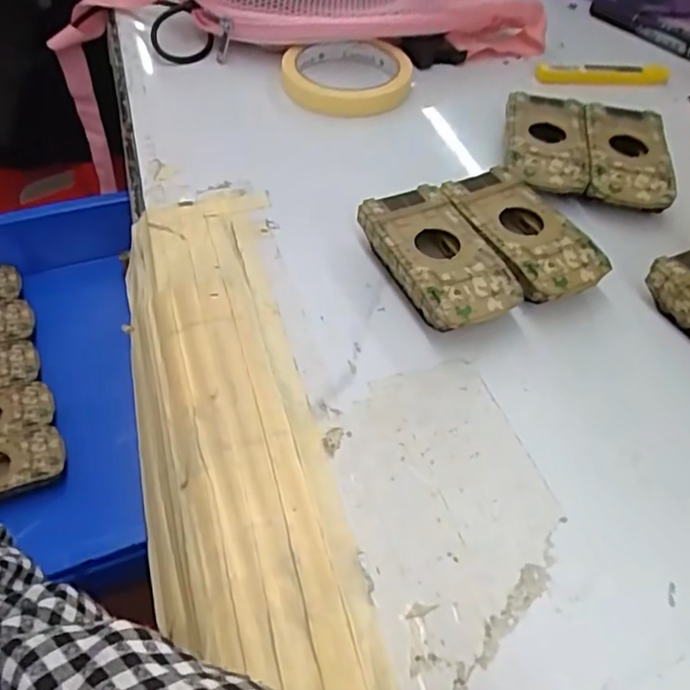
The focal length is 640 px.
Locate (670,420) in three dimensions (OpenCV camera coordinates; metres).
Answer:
(0.153, 0.036, 0.310)

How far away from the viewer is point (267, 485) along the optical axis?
26.3 centimetres

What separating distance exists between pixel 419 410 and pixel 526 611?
0.309 feet

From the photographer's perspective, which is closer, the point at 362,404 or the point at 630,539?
the point at 630,539

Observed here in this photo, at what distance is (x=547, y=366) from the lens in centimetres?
32.4

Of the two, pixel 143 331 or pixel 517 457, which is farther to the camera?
pixel 143 331

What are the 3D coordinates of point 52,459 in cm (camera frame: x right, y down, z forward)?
(-23.6, 9.3, 50.7)

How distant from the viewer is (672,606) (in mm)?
252

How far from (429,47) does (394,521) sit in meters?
0.396

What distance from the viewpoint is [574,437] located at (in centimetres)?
30.0

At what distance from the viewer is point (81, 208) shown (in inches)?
24.53

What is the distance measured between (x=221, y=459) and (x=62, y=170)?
82.2 centimetres

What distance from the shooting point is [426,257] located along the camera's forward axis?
1.098 feet

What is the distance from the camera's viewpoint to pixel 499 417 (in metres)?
0.303

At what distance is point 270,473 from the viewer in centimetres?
26.7

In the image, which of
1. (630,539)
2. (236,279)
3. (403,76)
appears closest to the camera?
(630,539)

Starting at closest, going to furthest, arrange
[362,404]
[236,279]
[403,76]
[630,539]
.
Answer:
[630,539]
[362,404]
[236,279]
[403,76]

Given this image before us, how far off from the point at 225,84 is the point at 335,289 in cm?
26.1

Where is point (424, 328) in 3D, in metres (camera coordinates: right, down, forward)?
(0.041, -0.009, 0.332)

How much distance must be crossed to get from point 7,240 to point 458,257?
49.6 centimetres

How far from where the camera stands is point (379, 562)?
0.254 m

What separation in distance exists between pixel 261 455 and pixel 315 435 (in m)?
0.028

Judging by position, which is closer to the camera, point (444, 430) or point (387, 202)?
point (444, 430)
